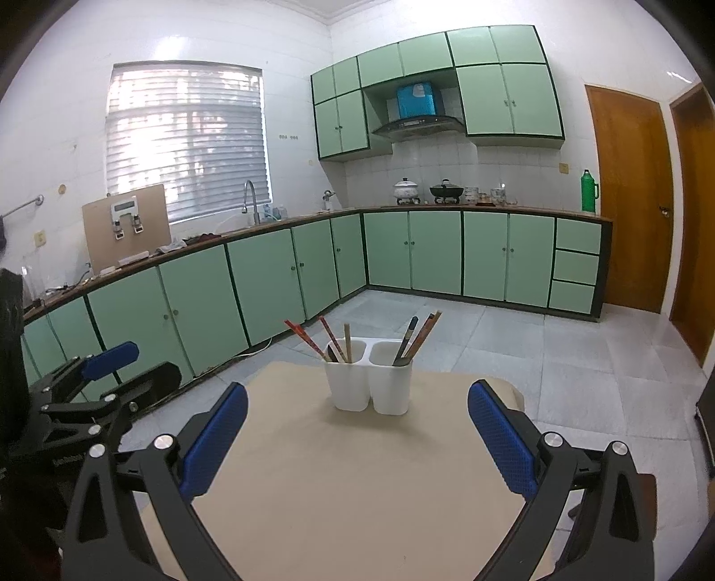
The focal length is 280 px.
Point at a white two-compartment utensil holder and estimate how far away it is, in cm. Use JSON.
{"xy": [373, 376], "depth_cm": 43.4}
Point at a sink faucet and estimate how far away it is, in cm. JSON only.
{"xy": [257, 218], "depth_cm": 199.8}
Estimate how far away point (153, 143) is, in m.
1.27
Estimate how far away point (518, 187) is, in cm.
199.1
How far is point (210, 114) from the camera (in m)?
1.56
